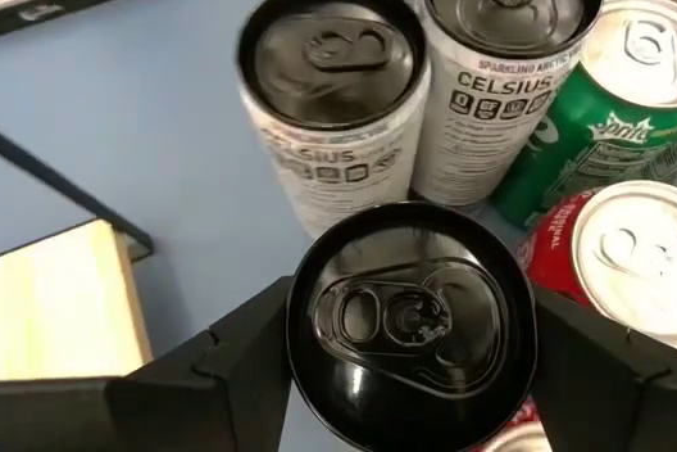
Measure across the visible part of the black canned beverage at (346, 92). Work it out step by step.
Real span ≈ 5.4 cm
Opposite edges: (258, 130), (425, 59)
Span in the image = sqrt((425 - 258)^2 + (130 - 59)^2) = 181 px
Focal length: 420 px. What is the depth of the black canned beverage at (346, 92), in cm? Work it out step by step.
Depth = focal length * real span / span in the image = 420 * 5.4 / 181 = 12.5 cm
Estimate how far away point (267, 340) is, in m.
0.08
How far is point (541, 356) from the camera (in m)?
0.09
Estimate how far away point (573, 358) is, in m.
0.08
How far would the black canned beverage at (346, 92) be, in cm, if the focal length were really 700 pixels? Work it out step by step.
Depth = focal length * real span / span in the image = 700 * 5.4 / 181 = 20.9 cm
